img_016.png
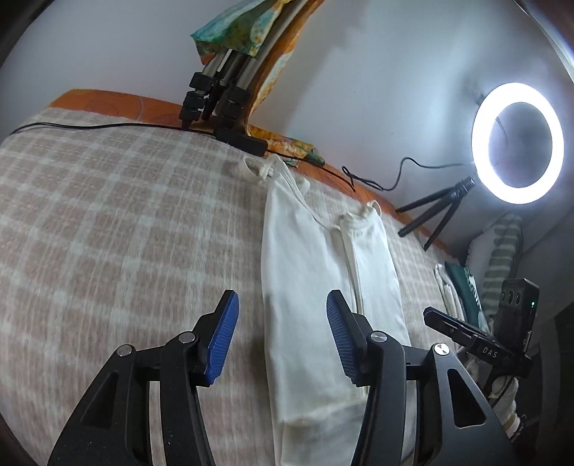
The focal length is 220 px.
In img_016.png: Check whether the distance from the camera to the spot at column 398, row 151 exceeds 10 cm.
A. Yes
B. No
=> A. Yes
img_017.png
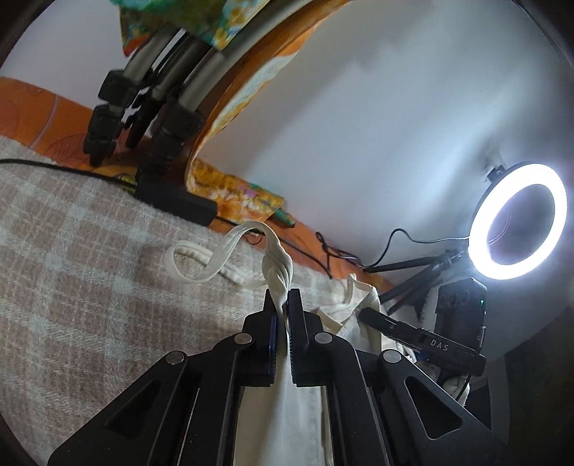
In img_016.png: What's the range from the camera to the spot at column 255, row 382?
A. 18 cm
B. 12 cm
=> B. 12 cm
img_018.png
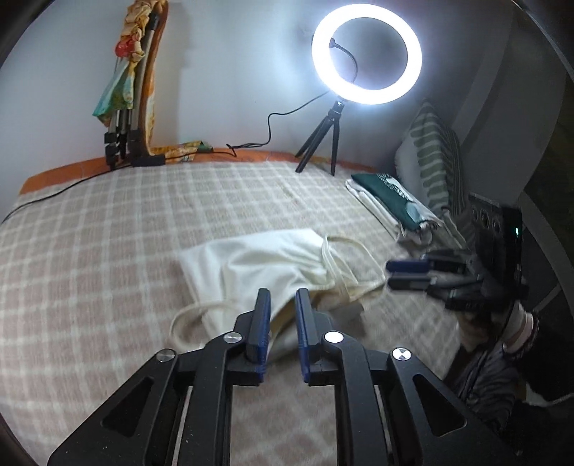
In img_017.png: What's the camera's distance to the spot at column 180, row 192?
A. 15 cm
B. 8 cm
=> A. 15 cm
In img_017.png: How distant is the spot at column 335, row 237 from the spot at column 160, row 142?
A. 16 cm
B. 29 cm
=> B. 29 cm
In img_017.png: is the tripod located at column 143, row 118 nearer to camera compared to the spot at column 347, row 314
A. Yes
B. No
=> A. Yes
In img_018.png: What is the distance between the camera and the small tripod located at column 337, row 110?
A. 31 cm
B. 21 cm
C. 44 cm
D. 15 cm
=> C. 44 cm
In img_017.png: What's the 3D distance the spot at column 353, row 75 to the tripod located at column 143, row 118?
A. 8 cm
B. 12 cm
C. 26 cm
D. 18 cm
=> D. 18 cm
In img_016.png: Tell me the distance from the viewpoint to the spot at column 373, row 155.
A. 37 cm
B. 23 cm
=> A. 37 cm
